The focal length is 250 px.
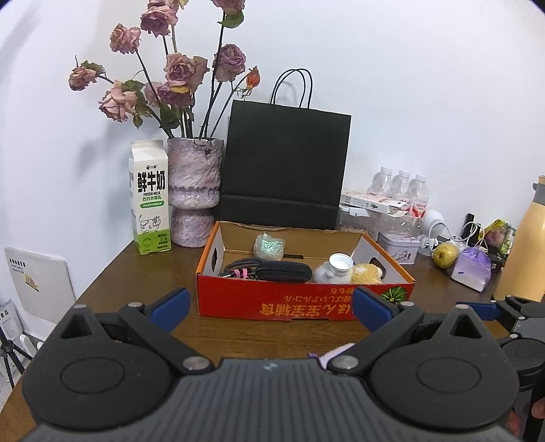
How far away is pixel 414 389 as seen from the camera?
0.143 feet

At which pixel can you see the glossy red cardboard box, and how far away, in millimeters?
(299, 299), 334 millimeters

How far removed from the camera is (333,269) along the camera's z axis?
0.407 m

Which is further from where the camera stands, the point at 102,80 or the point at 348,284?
the point at 102,80

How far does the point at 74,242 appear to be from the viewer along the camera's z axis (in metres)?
0.638

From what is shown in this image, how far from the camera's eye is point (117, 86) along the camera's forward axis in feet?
1.093

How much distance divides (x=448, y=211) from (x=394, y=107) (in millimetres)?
389

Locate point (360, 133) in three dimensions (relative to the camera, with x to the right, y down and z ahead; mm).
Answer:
(233, -243, 605)

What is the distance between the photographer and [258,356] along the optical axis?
28.0 cm

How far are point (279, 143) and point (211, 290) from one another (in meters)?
0.325

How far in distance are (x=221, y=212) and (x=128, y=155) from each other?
318mm

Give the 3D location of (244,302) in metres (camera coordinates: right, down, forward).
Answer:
(-0.036, 0.102, 0.330)

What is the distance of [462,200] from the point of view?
685 mm

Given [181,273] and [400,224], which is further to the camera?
[400,224]

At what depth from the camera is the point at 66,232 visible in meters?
0.626

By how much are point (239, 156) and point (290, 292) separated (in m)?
0.301

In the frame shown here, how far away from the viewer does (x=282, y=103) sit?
571 mm

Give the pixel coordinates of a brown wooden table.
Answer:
[136, 272]

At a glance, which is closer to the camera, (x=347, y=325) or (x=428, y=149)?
(x=347, y=325)
